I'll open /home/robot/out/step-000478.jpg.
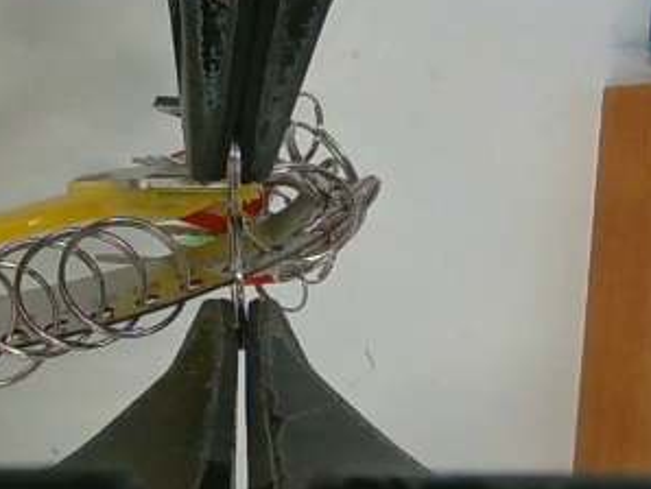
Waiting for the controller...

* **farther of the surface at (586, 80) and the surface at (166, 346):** the surface at (586, 80)
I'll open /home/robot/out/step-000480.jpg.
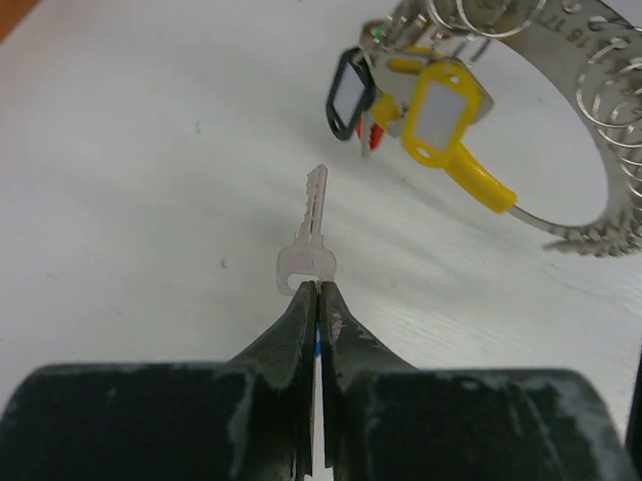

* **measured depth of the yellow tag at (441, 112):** 13.9 cm
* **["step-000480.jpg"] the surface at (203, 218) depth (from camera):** 23.7 cm
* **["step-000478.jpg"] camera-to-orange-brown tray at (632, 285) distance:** 42.6 cm
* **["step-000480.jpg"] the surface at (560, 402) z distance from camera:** 3.1 cm
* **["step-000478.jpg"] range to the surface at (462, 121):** 37.8 cm
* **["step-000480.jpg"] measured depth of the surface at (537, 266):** 24.5 cm
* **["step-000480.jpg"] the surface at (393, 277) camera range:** 23.5 cm
